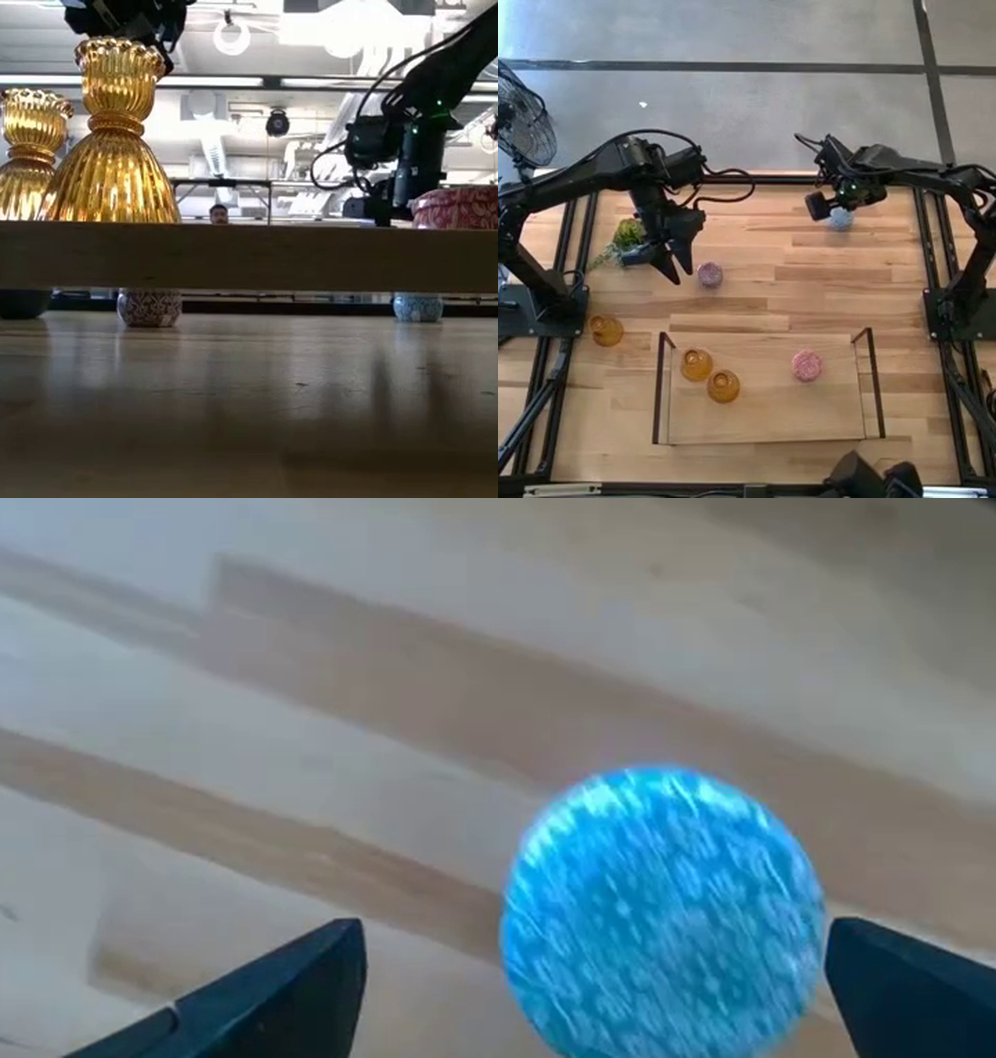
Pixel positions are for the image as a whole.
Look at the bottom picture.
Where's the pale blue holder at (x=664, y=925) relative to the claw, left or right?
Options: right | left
right
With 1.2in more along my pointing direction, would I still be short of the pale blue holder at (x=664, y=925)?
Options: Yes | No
No
